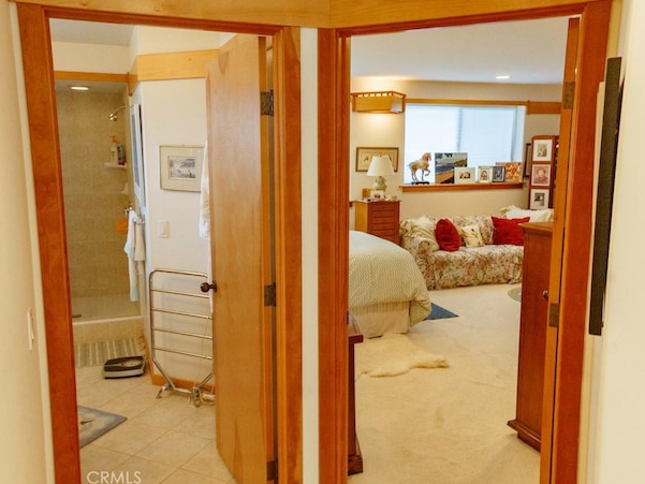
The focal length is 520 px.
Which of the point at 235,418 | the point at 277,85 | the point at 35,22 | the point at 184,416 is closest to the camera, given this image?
the point at 35,22

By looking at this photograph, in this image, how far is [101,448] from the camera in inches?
115

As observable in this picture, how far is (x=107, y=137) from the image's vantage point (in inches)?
215

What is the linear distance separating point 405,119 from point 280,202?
18.5ft

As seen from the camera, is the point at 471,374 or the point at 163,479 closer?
the point at 163,479

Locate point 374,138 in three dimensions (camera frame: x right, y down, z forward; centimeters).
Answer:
(70, -139, 709)

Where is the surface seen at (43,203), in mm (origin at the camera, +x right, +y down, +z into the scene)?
(-898, -124, 1693)

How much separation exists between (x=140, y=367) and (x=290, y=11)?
9.65ft

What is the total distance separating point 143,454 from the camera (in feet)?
9.38

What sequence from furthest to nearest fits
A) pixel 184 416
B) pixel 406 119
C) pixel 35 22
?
pixel 406 119 > pixel 184 416 > pixel 35 22

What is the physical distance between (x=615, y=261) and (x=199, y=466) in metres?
2.66

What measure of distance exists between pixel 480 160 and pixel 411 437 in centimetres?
559

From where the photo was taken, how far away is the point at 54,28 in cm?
369

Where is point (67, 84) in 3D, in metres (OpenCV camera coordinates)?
(-2.22, -1.37, 4.57)

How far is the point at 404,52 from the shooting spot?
200 inches

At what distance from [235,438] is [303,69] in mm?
1762

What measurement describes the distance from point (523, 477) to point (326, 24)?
2335 millimetres

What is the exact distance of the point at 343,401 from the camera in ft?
7.15

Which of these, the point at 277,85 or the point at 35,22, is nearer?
the point at 35,22

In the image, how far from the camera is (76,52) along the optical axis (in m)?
4.21

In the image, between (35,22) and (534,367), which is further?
(534,367)

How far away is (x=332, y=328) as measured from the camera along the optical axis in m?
2.12

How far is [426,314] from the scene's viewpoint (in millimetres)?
4653
